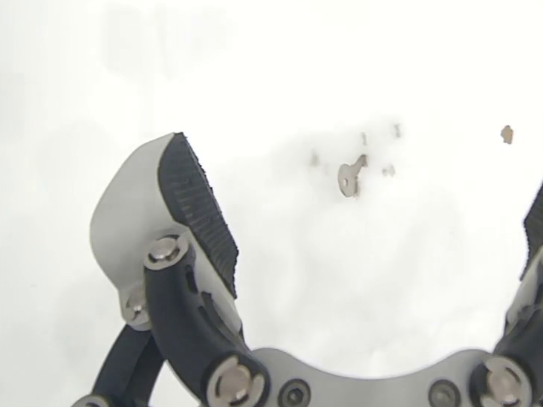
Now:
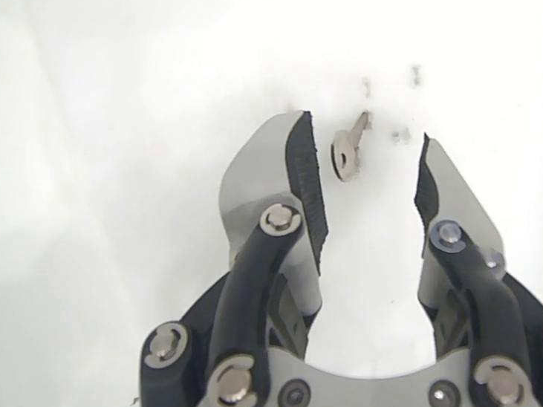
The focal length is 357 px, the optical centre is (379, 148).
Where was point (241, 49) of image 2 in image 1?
[285, 116]
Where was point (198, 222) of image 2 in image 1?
[253, 226]
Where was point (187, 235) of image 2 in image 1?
[245, 234]
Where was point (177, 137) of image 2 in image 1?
[244, 169]
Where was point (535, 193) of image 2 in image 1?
[500, 219]
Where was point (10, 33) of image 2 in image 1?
[157, 107]
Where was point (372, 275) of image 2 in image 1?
[371, 276]
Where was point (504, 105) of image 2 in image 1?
[466, 151]
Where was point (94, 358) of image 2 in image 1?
hidden
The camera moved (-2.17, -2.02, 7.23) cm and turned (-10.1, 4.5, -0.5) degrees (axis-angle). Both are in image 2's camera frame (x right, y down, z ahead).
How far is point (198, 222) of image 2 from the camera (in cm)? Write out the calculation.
Match in image 1: (253, 226)
Lens distortion: small
Corrected for the turn = (253, 226) rotated by (10.1, -4.5, 0.5) degrees = (223, 162)
Shift in y = 162 - 222 = -60 px
Pixels from centre = 162 - 148 = 14 px
Depth = (focal length * move down - pixels from centre * move ahead) / shift = (357 * (-2.02) - 14 * 7.23) / (-60) = (-721.14 - 101.22) / (-60) = -822.36 / (-60) = 13.7 cm
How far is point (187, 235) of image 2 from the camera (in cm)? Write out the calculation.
Match in image 1: (245, 234)
Lens distortion: small
Corrected for the turn = (245, 234) rotated by (10.1, -4.5, 0.5) degrees = (216, 170)
Shift in y = 170 - 235 = -65 px
Pixels from centre = 170 - 148 = 22 px
Depth = (focal length * move down - pixels from centre * move ahead) / shift = (357 * (-2.02) - 22 * 7.23) / (-65) = (-721.14 - 159.06) / (-65) = -880.2 / (-65) = 13.5 cm
